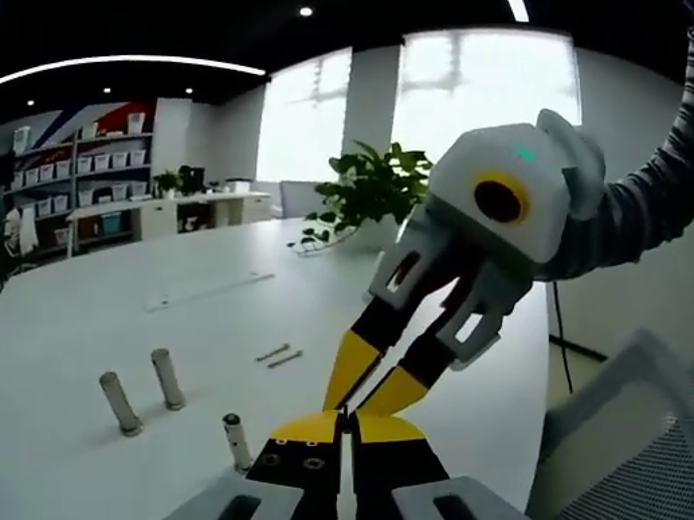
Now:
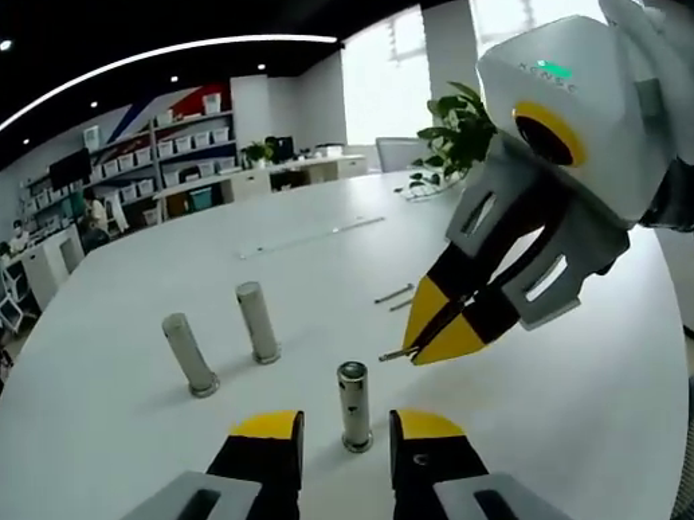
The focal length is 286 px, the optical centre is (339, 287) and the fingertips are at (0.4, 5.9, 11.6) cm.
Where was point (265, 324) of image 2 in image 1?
[172, 379]
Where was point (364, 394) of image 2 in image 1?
[241, 435]
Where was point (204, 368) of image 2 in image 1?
[130, 413]
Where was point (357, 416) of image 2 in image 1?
[239, 449]
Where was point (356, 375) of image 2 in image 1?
[234, 423]
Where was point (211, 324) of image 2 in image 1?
[130, 373]
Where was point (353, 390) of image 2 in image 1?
[234, 432]
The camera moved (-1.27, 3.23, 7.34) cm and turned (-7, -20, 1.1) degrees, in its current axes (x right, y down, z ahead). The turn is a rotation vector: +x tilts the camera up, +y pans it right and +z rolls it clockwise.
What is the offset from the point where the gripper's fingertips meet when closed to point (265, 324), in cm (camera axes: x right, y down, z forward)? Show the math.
In image 1: (172, 379)
Lens distortion: too large to triangulate
Estimated depth ≈ 21.0 cm
Right of the camera ≈ -5.7 cm
Down from the camera ≈ 2.8 cm
Offset = (right, down, depth) - fingertips = (-5.7, 2.8, 21.0) - (0.4, 5.9, 11.6) = (-6.1, -3.1, 9.4) cm
Is that point where the fingertips would close? no
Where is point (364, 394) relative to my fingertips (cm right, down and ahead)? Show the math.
In image 1: (241, 435)
Lens distortion: too large to triangulate
Estimated depth ≈ 12.7 cm
Right of the camera ≈ 1.2 cm
Down from the camera ≈ 5.0 cm
Offset = (right, down, depth) - fingertips = (1.2, 5.0, 12.7) - (0.4, 5.9, 11.6) = (0.8, -0.9, 1.1) cm
Is that point where the fingertips would close? maybe
